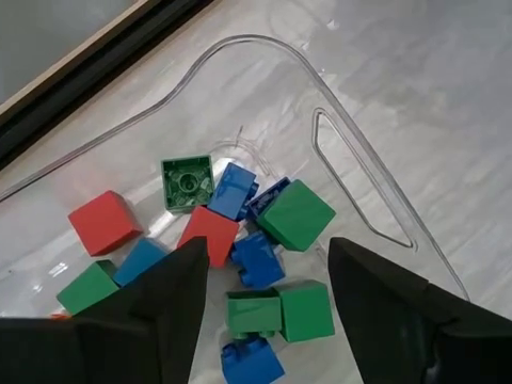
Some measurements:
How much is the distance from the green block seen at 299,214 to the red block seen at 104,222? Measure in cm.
11.6cm
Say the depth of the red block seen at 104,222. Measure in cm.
20.8cm
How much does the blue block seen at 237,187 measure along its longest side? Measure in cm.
3.1cm
